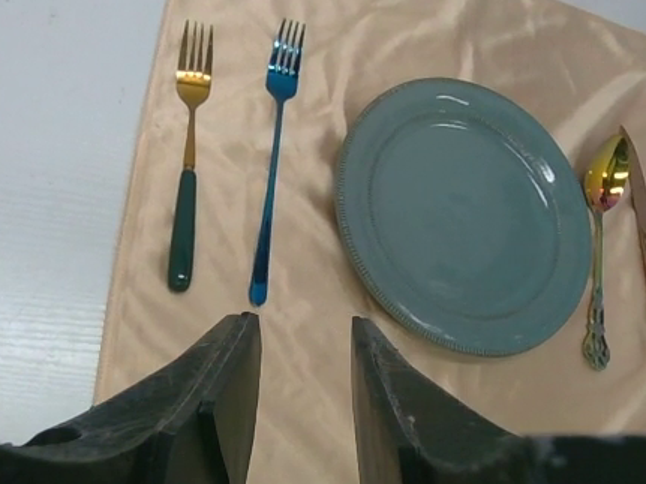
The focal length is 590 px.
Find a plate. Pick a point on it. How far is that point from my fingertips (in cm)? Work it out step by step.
Where the fingertips would meet: pixel (304, 324), depth ≈ 15.0 cm
Plate: pixel (463, 216), depth ≈ 44.7 cm
Ahead = object depth - fingertip depth = 44.7 - 15.0 = 29.7 cm
Right of the fingertips ≈ 11.2 cm
Down from the fingertips ≈ -4.9 cm
Total distance = √(ahead² + right² + down²) = √(29.7² + 11.2² + (-4.9)²) = 32.1 cm
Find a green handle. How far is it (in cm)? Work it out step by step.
Position in the image: (185, 221)
Edges: (178, 291), (188, 169)
Size in pixels = √((188 - 178)² + (291 - 169)²) = 122 px
Actual size ≈ 8.1 cm
Depth = focal length · actual size / size in pixels = 590 · 8.1 / 122 = 39.2 cm
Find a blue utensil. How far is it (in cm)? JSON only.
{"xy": [288, 45], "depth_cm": 43.9}
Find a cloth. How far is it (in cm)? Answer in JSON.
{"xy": [394, 14], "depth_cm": 49.1}
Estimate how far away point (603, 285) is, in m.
0.484
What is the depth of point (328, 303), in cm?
39.6
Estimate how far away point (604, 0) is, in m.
0.592
